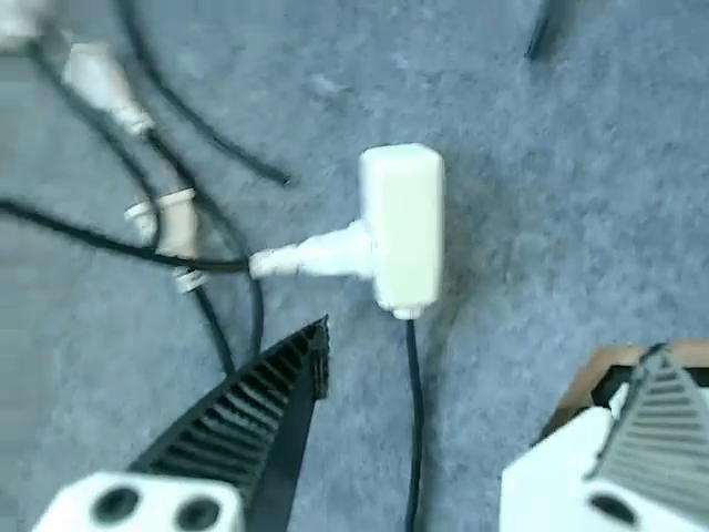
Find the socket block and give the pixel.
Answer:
[403, 228]

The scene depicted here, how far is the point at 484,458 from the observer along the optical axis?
192mm

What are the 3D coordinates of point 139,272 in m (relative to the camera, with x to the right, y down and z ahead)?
(-0.100, 0.002, 0.236)

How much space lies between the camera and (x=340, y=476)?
0.711 feet

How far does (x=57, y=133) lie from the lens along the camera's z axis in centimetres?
23.9

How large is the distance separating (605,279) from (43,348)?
26.9 cm

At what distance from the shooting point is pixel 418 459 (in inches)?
7.88

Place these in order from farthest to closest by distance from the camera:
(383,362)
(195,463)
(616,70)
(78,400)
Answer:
(78,400), (383,362), (616,70), (195,463)

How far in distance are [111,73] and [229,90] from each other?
0.194ft

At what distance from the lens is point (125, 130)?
0.732ft

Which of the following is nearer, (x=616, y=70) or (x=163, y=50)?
(x=616, y=70)

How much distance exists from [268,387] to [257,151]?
124 millimetres

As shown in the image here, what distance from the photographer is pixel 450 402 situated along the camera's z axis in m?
0.193

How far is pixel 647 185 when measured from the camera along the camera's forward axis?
0.520 ft

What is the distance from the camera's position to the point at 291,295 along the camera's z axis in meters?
0.210

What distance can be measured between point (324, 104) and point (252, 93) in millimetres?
32

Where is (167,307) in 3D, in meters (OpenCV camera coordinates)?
(-0.086, 0.018, 0.234)

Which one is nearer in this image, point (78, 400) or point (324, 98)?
point (324, 98)
